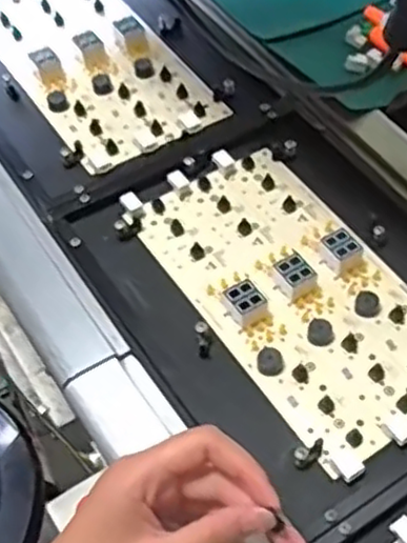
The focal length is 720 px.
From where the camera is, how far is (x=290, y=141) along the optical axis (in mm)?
581

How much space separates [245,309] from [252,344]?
0.023m

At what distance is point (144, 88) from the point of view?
2.127 feet

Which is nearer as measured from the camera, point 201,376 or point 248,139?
point 201,376

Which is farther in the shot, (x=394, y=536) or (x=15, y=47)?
(x=15, y=47)

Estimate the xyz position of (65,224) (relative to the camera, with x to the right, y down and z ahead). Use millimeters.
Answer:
(-99, -33, 547)

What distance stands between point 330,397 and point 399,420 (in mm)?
45

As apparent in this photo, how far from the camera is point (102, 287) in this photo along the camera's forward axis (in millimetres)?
510

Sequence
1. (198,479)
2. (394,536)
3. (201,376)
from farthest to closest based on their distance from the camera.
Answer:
(201,376)
(394,536)
(198,479)

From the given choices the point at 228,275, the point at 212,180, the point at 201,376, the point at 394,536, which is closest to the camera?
the point at 394,536

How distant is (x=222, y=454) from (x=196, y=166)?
11.60 inches

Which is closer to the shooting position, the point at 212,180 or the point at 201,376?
the point at 201,376

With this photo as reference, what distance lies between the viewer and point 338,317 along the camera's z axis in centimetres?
48.5

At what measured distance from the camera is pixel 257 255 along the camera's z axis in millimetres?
526

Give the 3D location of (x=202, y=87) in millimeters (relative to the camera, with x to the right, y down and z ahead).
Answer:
(1, -159, 654)

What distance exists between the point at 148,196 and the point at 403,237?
0.194 metres

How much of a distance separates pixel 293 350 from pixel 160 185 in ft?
0.584

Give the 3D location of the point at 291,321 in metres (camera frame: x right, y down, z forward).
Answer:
(0.060, 0.034, 0.484)

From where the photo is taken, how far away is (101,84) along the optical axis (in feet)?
2.129

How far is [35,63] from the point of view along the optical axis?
674mm

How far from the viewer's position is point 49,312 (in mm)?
498

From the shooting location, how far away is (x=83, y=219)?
55.1 cm

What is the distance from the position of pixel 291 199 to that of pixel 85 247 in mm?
157
